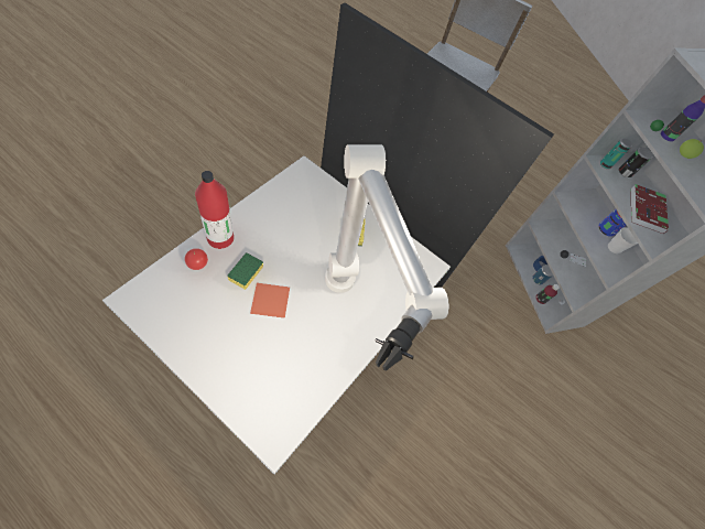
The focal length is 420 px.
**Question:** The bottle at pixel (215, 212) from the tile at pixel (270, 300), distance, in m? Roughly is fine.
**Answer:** 0.3

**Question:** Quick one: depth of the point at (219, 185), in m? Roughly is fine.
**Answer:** 1.2

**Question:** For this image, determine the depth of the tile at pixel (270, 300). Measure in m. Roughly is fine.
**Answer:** 1.3

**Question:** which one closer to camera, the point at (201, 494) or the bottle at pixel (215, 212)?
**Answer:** bottle at pixel (215, 212)

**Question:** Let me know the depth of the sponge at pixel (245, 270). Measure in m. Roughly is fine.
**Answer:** 1.3

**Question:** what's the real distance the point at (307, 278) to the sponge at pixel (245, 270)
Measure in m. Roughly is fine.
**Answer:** 0.2

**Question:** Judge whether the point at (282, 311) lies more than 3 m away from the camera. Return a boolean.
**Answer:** false

